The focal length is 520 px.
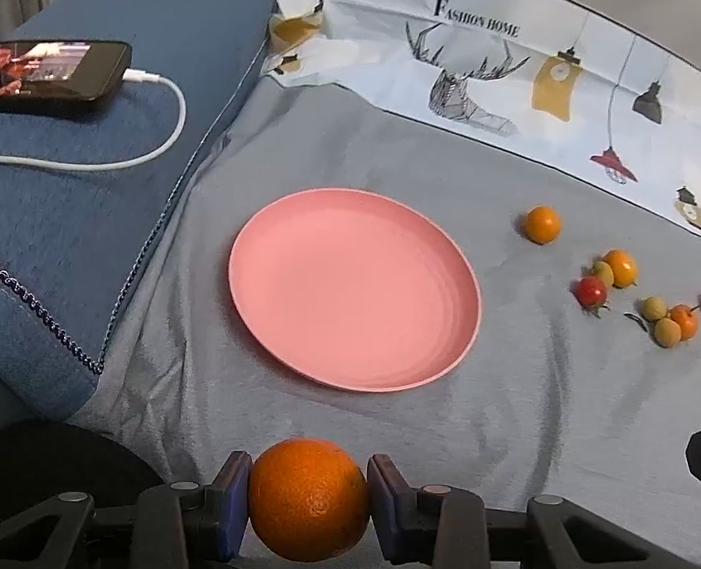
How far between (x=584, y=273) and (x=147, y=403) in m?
0.435

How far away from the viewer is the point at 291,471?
12.3cm

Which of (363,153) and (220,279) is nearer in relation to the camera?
(220,279)

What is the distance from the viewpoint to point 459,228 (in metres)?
0.502

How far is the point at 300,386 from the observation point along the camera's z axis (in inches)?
13.86

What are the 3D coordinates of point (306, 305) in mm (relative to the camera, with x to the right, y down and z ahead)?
(-34, 16, 397)

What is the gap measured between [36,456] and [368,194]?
0.345 meters

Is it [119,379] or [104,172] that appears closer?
[104,172]

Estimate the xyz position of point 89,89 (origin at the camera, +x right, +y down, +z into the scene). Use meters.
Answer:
(-0.152, -0.122, 0.263)

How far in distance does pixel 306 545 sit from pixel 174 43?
40.1cm

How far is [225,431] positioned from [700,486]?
16.45 inches

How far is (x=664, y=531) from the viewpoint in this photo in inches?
13.02

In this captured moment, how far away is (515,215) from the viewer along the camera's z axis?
0.536 m

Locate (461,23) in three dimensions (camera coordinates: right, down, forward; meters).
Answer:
(0.161, -0.375, 0.654)

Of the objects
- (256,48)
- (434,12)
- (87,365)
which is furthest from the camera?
(434,12)

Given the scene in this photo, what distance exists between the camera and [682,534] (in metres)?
0.331

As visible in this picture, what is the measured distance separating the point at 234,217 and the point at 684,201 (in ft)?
2.120

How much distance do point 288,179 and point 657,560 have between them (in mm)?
450

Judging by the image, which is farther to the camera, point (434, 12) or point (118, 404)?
point (434, 12)

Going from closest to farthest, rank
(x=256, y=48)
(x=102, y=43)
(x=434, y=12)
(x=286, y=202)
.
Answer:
1. (x=102, y=43)
2. (x=286, y=202)
3. (x=256, y=48)
4. (x=434, y=12)

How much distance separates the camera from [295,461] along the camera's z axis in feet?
0.412

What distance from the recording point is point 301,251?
42.7 cm

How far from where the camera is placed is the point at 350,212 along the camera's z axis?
0.462 meters
